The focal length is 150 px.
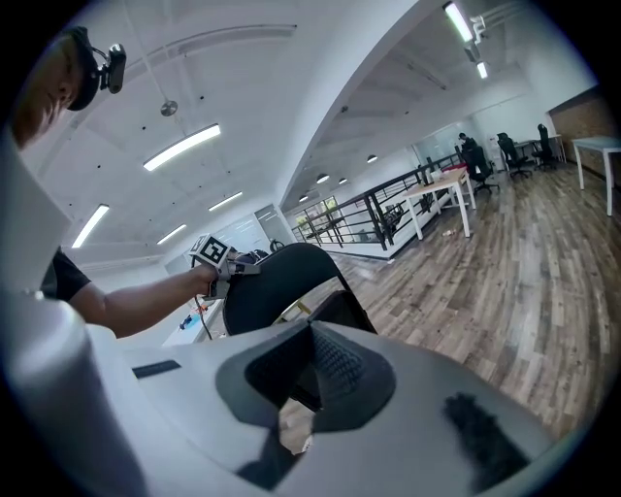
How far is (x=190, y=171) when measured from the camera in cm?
293.8

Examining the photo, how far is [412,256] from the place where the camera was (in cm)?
170.7

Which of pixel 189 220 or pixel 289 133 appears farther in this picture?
pixel 189 220

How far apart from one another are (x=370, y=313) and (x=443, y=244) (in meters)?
1.37

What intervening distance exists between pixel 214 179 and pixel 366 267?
509.3 cm

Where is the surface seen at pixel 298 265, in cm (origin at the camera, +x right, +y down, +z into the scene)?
(-5.4, 6.3, 50.1)

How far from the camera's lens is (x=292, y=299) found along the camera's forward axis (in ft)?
1.56

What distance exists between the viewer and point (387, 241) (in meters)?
2.18

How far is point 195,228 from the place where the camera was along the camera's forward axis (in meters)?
4.58

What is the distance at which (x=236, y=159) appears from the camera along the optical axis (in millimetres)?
3632

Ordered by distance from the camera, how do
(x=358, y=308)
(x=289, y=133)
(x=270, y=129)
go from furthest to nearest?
(x=270, y=129)
(x=289, y=133)
(x=358, y=308)

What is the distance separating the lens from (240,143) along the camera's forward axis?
302.3 cm

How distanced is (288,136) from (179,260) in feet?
18.99

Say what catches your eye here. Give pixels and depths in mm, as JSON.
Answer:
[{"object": "chair", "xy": [277, 281], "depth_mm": 455}]

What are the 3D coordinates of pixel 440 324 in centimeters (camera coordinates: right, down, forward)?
(89.0, 54.5, 76.4)

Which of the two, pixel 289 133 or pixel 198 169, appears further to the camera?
pixel 198 169

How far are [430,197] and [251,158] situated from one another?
16.527 feet

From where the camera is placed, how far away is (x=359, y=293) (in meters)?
1.62
